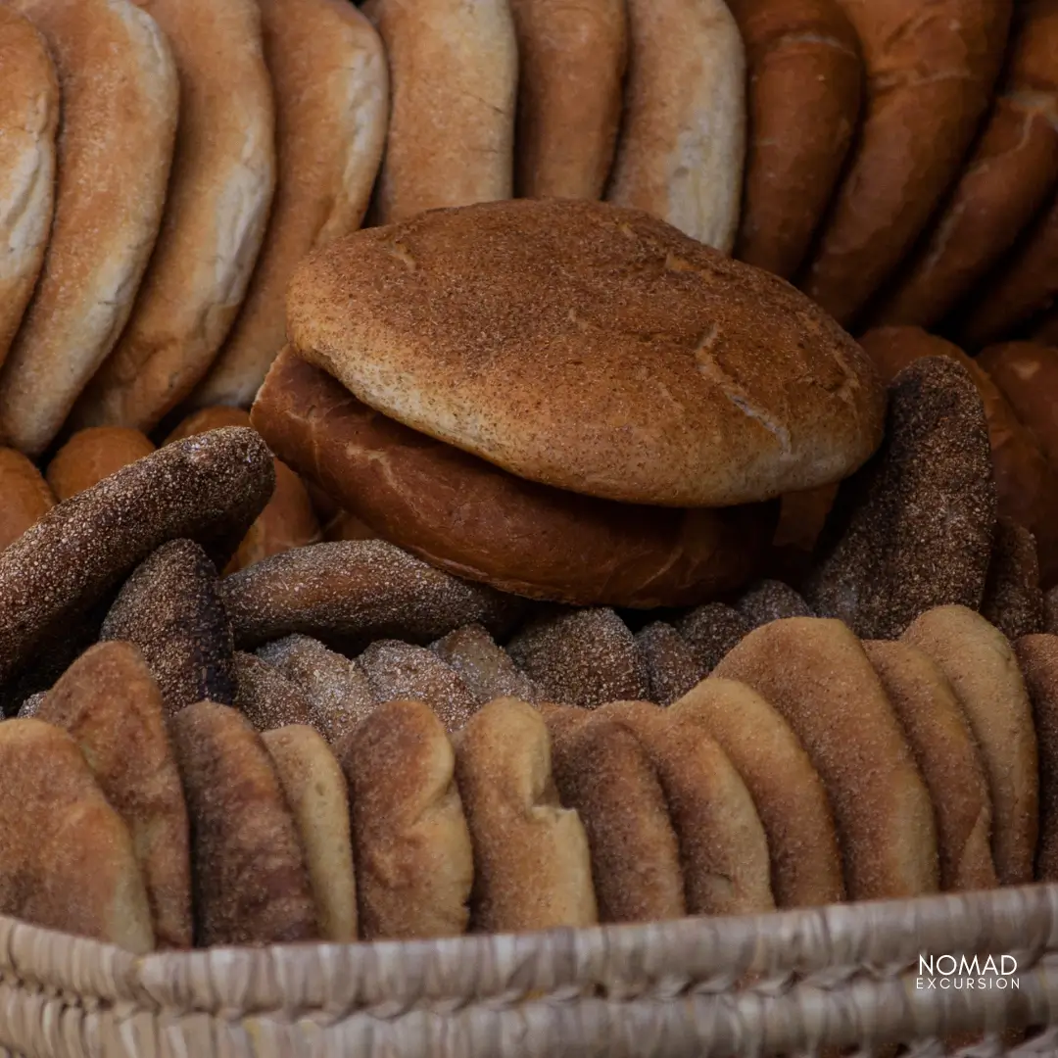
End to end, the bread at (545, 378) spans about 21.1 centimeters.
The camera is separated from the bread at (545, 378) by 74.1 centimeters.
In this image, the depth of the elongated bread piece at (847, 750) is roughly 58.2 centimeters.
